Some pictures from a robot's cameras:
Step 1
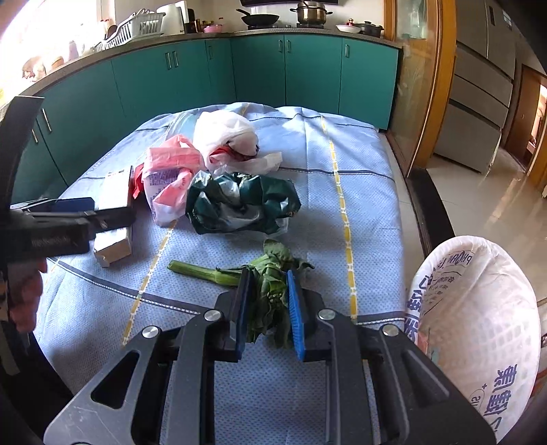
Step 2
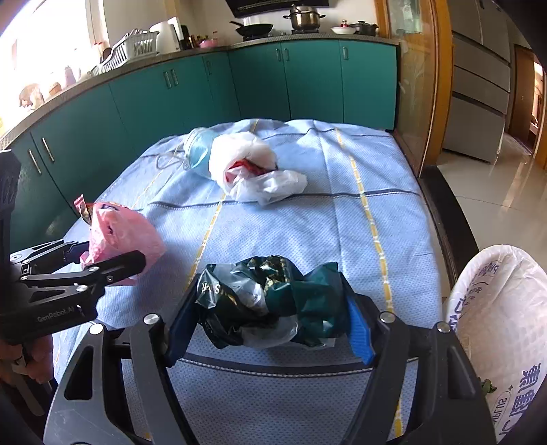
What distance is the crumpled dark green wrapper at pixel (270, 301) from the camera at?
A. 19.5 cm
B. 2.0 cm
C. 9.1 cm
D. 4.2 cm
C
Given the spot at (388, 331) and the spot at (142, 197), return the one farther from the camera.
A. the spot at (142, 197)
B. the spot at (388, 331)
A
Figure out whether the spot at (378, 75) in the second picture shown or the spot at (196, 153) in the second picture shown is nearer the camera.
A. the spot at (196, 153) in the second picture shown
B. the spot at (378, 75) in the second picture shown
A
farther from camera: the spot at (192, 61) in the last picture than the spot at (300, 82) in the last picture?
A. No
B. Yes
A
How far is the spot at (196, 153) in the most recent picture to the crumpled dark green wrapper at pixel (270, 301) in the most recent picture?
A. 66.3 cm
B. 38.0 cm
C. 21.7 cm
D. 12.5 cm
C
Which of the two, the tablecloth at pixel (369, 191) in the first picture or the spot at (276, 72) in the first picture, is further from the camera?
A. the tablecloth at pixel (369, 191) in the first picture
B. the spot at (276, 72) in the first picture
B
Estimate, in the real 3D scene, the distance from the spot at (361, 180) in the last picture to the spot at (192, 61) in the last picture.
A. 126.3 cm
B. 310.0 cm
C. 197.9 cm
A
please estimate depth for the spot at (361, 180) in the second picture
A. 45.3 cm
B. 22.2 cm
B
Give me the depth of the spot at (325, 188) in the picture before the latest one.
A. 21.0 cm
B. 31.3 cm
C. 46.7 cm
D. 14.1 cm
A
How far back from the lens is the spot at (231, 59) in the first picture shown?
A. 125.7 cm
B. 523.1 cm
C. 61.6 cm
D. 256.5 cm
A
